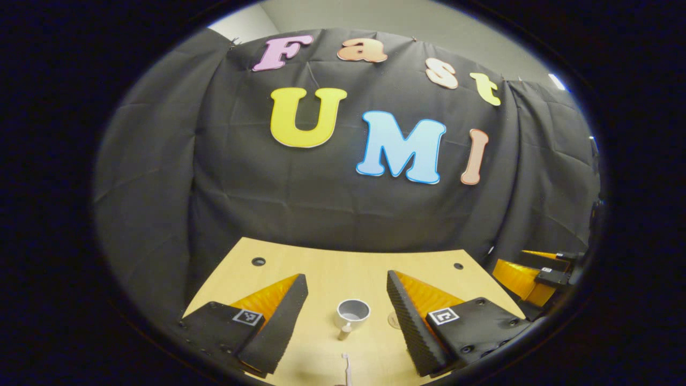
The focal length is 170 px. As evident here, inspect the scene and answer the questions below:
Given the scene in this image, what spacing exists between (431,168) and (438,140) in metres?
0.160

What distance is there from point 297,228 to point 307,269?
239 millimetres

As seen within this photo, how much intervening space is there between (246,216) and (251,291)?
432 mm

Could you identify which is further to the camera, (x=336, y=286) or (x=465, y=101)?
(x=465, y=101)

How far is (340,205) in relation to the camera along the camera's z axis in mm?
750

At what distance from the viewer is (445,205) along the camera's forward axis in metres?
0.765

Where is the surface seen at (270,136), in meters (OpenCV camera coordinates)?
(-0.325, -0.300, 0.662)

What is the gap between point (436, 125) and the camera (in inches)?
26.38

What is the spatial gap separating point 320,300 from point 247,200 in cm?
58.2

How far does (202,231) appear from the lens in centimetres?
72.8

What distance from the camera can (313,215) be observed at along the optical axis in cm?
75.3

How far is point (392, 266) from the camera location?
650 mm

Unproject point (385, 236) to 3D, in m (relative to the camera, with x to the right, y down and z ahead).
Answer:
(0.197, 0.218, 0.796)

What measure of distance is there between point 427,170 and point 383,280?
0.571 metres

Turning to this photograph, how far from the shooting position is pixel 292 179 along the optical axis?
710mm

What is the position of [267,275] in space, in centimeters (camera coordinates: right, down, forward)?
(-27.7, 32.2, 51.5)

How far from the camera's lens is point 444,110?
652mm

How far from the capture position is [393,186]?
2.439ft

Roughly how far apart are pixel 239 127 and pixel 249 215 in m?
0.483

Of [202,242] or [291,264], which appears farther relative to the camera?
[202,242]
